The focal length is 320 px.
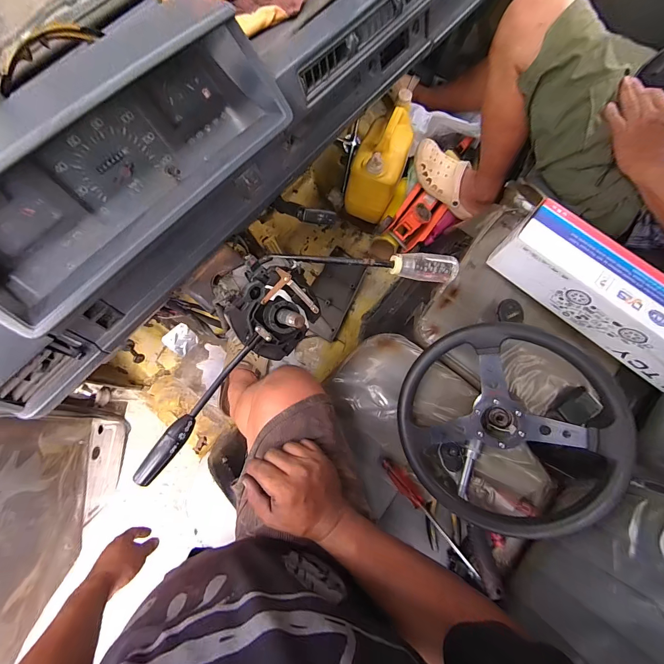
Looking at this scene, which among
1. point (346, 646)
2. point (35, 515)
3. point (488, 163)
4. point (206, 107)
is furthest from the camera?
point (488, 163)

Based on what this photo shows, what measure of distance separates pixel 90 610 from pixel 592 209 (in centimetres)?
113.8

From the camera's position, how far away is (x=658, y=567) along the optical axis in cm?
41.0

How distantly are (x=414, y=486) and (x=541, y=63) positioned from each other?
2.632 ft

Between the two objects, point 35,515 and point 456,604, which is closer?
point 456,604

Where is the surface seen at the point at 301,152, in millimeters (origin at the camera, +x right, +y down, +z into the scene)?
(-51, -297, 527)

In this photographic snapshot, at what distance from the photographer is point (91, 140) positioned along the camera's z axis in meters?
0.351

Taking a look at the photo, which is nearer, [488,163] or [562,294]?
[562,294]

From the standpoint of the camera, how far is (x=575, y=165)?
625mm

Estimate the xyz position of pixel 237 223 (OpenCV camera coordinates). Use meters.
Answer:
(-0.148, -0.170, 0.498)

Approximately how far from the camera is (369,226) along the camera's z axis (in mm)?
1110

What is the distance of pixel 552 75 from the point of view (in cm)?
58.1

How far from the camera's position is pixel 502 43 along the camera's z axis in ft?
1.976

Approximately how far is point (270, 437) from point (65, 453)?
59.1cm

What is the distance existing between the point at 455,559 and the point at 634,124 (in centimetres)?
82.9

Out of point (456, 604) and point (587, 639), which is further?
point (587, 639)

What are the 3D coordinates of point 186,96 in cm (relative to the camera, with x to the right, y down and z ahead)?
(-17.9, -28.9, 39.2)

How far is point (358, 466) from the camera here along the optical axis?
623 mm

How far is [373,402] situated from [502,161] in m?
0.678

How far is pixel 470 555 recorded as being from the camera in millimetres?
562

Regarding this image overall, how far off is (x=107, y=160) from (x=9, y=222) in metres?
0.118

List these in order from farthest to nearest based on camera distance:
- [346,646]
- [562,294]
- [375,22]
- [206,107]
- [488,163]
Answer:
[488,163] > [562,294] > [375,22] > [206,107] > [346,646]

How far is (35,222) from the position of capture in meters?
0.343
